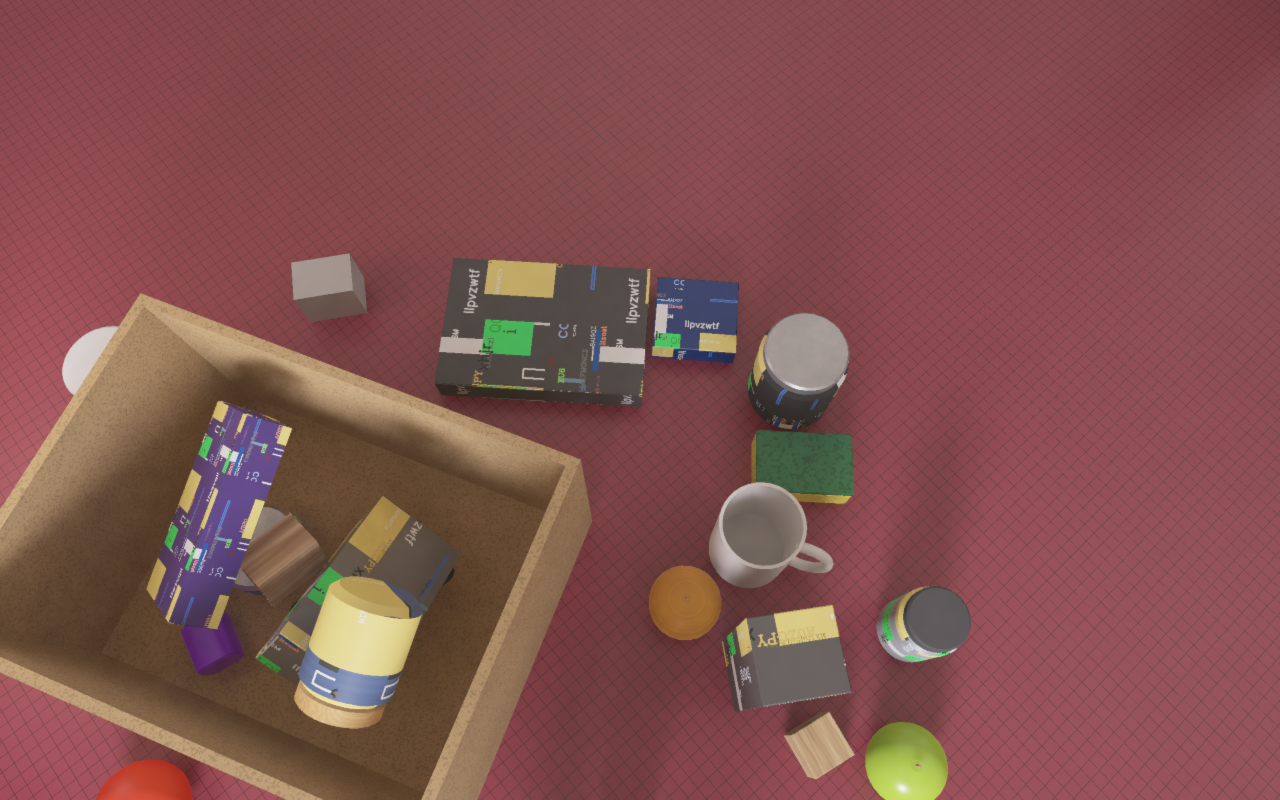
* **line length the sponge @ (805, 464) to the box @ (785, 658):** 10.3 in
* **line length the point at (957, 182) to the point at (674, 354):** 16.0 in
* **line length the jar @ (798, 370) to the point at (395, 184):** 20.9 in
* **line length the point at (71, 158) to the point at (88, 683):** 26.4 in
